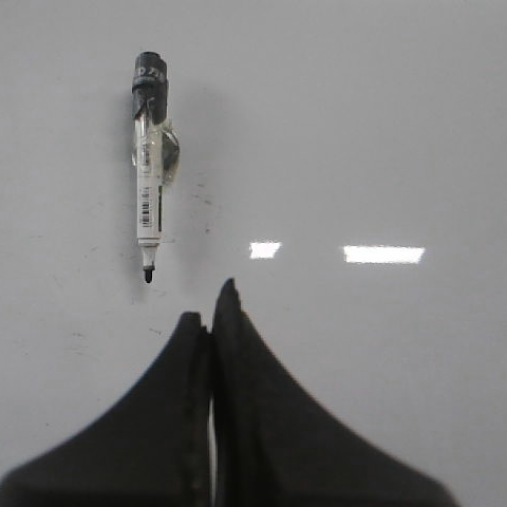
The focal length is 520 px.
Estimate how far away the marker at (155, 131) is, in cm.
30.8
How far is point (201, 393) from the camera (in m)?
0.082
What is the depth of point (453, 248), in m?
0.317
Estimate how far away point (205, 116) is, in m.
0.334
